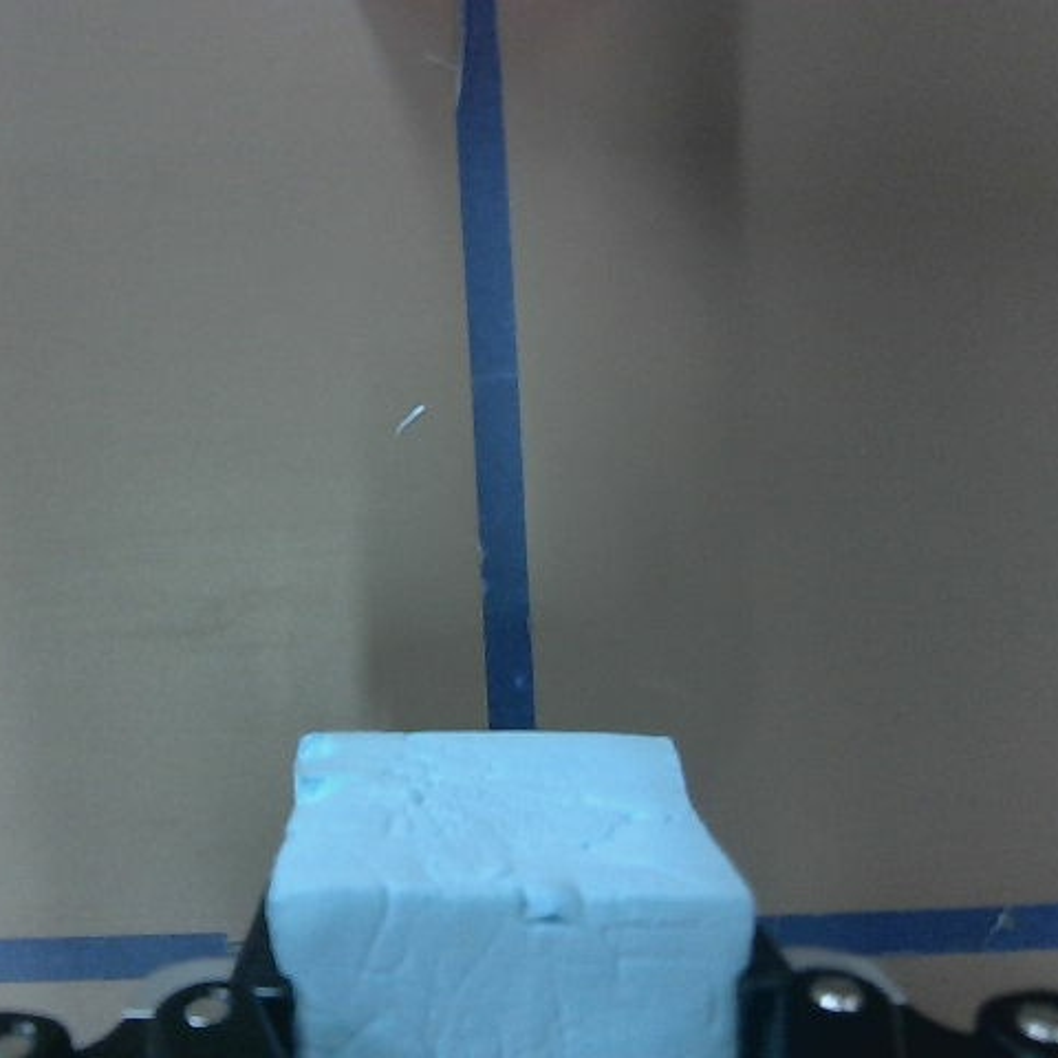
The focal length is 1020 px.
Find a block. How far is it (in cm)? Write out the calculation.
Pixel: (508, 893)
Opposite edges: (270, 894), (748, 894)
Apparent size = 748 − 270 = 478 px
True size ≈ 5.8 cm
Distance = focal length × true size / apparent size = 1020 × 5.8 / 478 = 12.4 cm
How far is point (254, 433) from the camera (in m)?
0.215
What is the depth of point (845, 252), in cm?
20.7
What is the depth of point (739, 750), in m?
0.214
